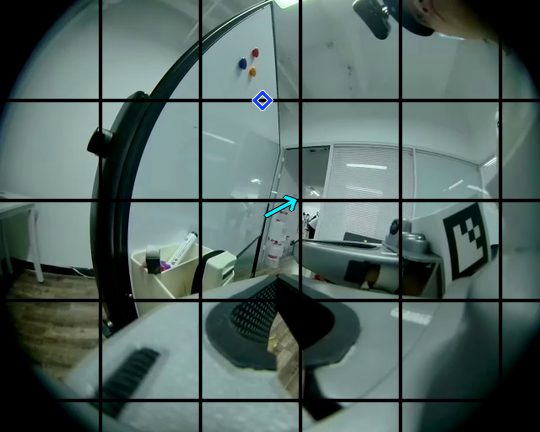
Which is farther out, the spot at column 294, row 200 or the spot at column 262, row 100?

the spot at column 294, row 200

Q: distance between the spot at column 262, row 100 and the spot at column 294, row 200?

312.3 centimetres

